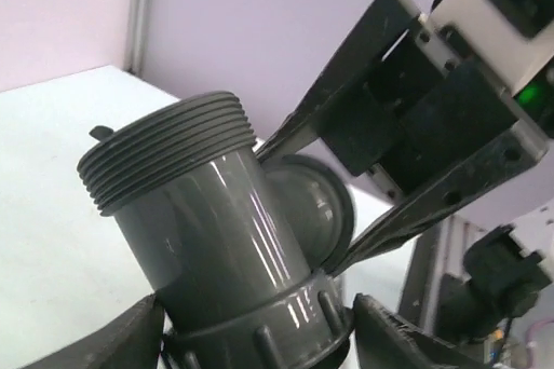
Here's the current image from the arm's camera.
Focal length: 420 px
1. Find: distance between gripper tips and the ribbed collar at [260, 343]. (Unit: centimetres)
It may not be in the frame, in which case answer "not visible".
3.0
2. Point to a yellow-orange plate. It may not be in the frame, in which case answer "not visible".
not visible
